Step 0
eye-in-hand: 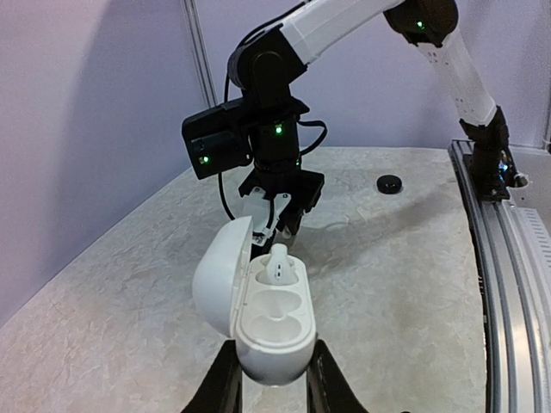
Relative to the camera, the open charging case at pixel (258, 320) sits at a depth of 3 inches.
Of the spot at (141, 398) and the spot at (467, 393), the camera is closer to the spot at (467, 393).
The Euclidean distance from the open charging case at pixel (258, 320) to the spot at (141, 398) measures 11 inches.
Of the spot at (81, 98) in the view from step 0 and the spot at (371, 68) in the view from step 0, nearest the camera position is the spot at (81, 98) in the view from step 0.
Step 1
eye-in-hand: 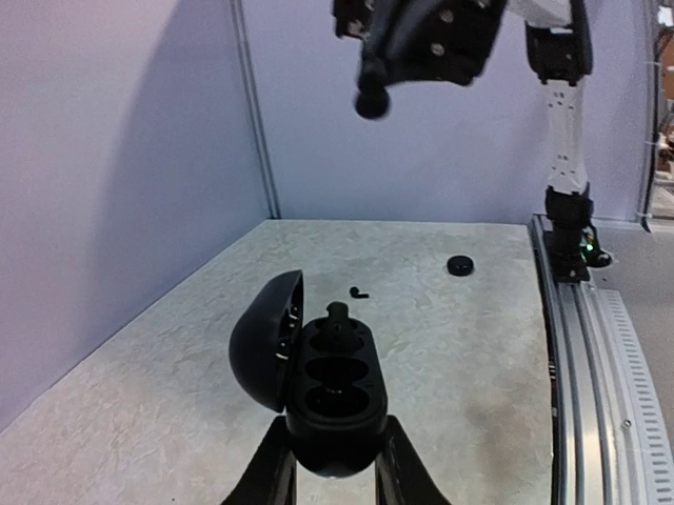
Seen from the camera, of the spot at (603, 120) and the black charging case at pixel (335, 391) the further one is the spot at (603, 120).
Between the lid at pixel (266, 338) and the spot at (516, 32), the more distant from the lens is the spot at (516, 32).
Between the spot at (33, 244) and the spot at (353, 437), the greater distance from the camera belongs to the spot at (33, 244).
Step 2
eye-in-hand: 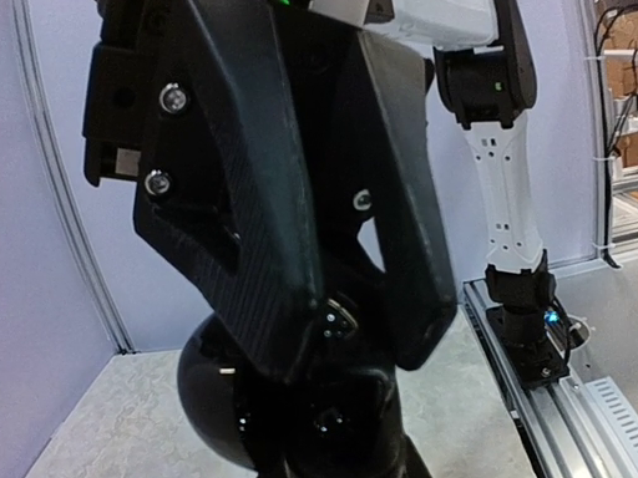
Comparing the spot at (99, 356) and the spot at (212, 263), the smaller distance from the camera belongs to the spot at (212, 263).
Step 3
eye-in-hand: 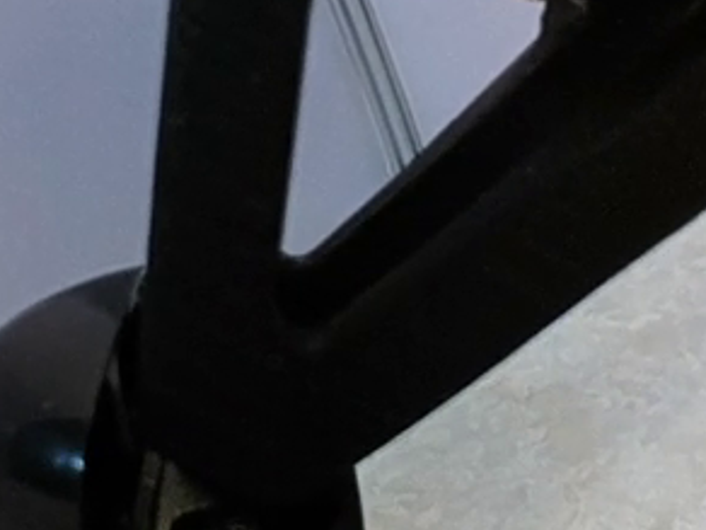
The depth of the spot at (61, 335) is 3 inches.
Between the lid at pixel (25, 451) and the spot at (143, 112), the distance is 25 inches.
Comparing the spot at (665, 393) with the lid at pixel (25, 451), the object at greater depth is the spot at (665, 393).
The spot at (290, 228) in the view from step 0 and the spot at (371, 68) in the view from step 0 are 21 inches apart.
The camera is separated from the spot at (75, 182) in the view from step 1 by 20 inches.
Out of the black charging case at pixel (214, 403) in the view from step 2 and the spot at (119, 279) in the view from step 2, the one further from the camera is the spot at (119, 279) in the view from step 2.
